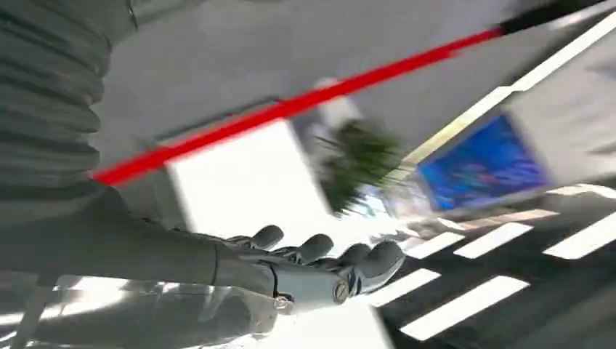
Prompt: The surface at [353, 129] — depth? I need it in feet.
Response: 8.5

